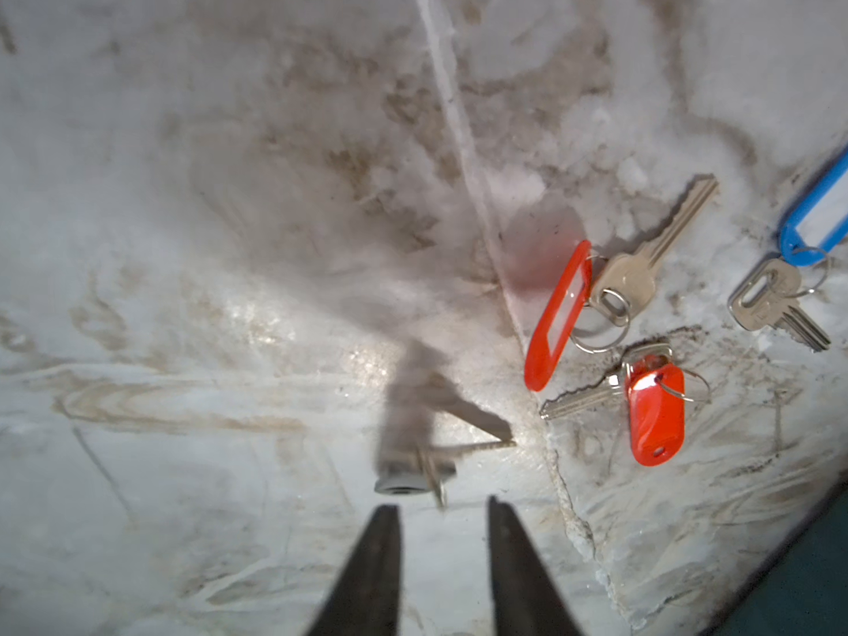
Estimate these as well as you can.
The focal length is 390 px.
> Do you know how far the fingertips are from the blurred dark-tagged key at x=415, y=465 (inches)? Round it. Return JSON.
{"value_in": 2}
